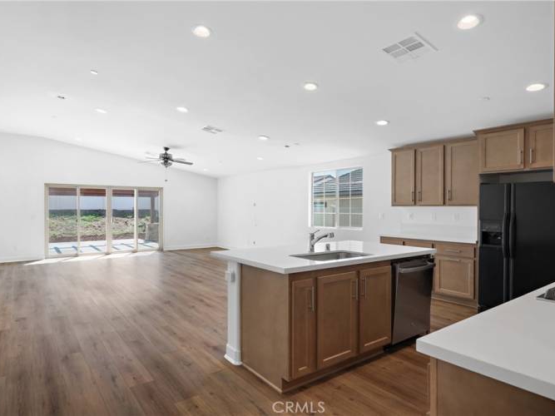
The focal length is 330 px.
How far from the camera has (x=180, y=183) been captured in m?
10.3

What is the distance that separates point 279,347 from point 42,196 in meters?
8.32

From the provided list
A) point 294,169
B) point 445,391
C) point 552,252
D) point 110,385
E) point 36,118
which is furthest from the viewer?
point 294,169

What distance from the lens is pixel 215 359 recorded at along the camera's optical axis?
2.84m

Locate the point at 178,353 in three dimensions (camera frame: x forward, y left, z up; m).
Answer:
(2.95, 0.90, -1.31)

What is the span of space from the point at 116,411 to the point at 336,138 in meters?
4.58

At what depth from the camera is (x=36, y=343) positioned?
10.2 feet

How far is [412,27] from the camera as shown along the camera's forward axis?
7.88 feet

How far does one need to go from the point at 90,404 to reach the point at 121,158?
324 inches

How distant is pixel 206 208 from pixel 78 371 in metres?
8.37

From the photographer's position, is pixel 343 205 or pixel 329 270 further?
pixel 343 205

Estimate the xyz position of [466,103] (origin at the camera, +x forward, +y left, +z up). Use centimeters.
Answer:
(364, -198, 110)

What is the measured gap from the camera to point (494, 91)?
3.32 metres

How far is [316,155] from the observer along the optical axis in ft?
22.1

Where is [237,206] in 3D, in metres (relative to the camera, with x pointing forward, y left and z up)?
(10.02, 1.23, 0.04)

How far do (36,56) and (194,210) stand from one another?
7.29 meters

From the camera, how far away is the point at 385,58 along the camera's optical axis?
285 cm

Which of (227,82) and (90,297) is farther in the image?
(90,297)

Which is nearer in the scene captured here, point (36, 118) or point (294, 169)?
point (36, 118)

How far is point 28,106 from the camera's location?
547 cm

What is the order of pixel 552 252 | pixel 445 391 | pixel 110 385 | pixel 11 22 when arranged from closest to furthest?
1. pixel 445 391
2. pixel 110 385
3. pixel 11 22
4. pixel 552 252

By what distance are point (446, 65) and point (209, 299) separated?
3884 mm

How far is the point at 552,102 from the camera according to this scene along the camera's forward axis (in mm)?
3548
